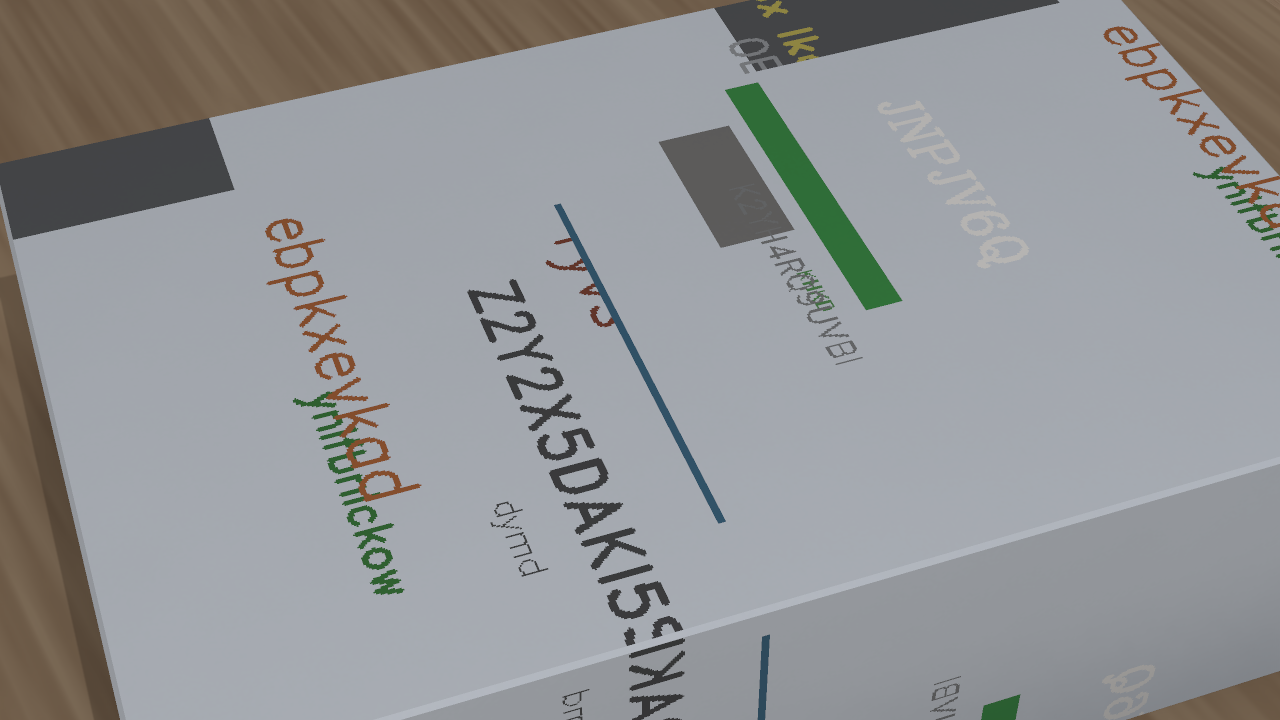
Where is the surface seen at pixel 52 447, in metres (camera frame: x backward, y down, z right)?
(-0.437, 0.018, -0.118)

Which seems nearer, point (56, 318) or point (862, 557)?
point (862, 557)

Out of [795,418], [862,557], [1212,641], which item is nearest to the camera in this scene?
[862,557]

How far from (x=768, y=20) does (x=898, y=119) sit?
40mm

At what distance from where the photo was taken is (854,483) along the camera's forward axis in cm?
34.5

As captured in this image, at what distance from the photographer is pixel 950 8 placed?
0.437m

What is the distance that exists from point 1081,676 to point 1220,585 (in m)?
0.028

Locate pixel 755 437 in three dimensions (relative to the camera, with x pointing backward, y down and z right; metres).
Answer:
(-0.352, 0.013, 0.019)

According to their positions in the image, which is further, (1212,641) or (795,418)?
(1212,641)

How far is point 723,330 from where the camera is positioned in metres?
0.370

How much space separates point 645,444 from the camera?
1.152 feet

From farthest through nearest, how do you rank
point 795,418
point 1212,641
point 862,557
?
point 1212,641 → point 795,418 → point 862,557

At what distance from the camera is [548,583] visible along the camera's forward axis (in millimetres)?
330

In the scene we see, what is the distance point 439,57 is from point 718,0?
73 mm

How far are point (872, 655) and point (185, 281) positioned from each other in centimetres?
13.6

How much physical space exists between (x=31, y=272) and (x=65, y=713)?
79 mm

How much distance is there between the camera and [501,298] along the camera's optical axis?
37.6 cm

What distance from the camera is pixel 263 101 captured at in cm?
51.8

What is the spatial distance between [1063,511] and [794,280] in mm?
67

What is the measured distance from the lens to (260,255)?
38.5 cm

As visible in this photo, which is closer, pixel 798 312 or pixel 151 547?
pixel 151 547

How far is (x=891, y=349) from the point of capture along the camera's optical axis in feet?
1.202

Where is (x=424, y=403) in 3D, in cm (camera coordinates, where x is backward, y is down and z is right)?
(-35.8, 0.7, -3.6)
